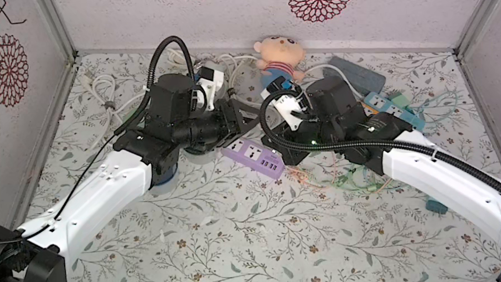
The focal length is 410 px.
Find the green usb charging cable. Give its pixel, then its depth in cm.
(343, 183), 96.5 cm
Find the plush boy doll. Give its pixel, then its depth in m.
(283, 53), 1.126 m
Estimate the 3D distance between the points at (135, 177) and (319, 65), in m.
0.738
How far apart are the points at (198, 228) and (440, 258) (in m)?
0.514
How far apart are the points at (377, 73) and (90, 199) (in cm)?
88.4
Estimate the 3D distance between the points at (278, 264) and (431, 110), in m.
0.584
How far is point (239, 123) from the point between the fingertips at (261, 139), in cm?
10.6
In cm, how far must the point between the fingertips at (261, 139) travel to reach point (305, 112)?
12.9
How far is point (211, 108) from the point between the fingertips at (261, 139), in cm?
13.5
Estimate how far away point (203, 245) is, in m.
0.877
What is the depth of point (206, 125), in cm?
70.0
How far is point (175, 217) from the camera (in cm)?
91.8
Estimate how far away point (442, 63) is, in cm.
122.1
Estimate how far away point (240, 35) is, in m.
1.246
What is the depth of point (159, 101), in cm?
62.6
